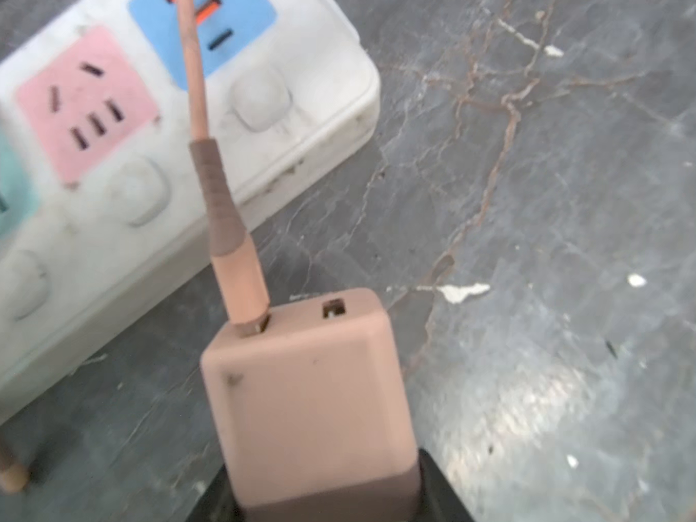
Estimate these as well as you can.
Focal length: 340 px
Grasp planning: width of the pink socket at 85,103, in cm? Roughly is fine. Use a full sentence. The width of the pink socket at 85,103 is 3 centimetres.
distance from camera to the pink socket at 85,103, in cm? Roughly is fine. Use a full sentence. The pink socket at 85,103 has a depth from the camera of 10 centimetres.
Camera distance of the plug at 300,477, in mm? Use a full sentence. Along the camera's viewing axis, the plug at 300,477 is 69 millimetres out.
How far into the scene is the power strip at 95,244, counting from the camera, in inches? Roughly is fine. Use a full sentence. Relative to the camera, the power strip at 95,244 sits at a depth of 4 inches.
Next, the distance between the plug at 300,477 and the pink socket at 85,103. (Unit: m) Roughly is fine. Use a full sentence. The plug at 300,477 and the pink socket at 85,103 are 0.11 metres apart.
